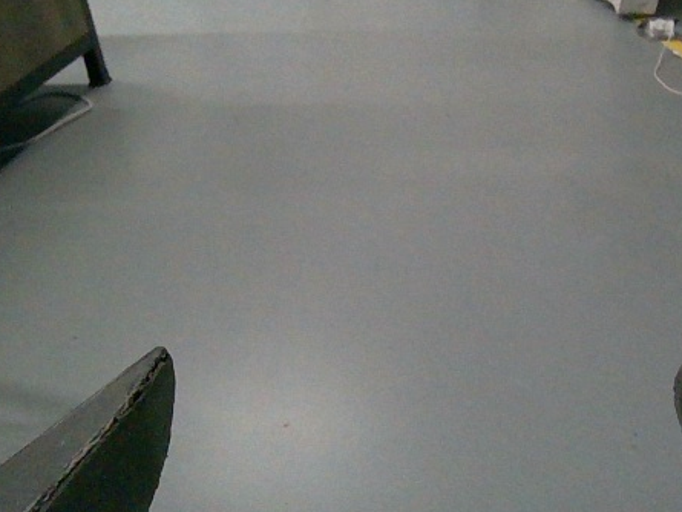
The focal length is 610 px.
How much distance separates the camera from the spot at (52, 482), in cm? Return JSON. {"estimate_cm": 7.2}
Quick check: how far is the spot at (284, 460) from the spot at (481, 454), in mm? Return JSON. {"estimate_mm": 231}
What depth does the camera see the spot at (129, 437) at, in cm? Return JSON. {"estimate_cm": 8.4}
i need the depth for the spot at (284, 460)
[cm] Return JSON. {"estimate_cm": 72.5}
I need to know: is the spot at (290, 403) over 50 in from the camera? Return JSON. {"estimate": false}
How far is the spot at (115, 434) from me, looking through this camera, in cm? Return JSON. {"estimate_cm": 8.1}
